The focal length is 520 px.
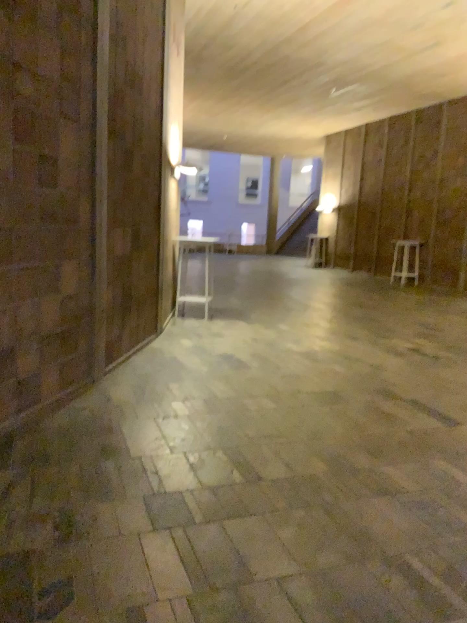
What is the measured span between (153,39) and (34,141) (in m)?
2.19

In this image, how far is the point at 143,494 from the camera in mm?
2711

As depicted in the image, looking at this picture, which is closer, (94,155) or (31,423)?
(31,423)

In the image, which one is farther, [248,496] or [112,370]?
[112,370]

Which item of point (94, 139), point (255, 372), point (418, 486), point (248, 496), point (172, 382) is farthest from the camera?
point (255, 372)

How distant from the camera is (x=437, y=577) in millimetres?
2186

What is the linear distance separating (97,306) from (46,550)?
2.45 meters

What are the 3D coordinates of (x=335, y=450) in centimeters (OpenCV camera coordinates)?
(67, 95, 338)

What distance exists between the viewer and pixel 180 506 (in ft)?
8.58

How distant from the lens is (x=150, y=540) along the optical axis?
2.33m

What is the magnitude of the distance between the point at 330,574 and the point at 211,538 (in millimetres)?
550

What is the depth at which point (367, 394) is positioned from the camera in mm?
4492

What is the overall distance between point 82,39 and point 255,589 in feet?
12.4

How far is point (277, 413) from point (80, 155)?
2.49 m

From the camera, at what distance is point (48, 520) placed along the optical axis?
2418 millimetres

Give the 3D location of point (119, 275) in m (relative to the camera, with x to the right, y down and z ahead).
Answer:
(-1.05, -0.27, 4.79)

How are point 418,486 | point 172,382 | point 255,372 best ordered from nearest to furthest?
point 418,486
point 172,382
point 255,372

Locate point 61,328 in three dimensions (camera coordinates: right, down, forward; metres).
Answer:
(-1.29, 0.18, 3.90)

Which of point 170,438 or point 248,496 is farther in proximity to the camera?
point 170,438

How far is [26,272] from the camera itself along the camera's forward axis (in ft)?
11.3

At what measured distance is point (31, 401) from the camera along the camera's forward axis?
11.9 feet

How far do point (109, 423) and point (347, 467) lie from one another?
163 cm

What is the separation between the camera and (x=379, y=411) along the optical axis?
414 cm
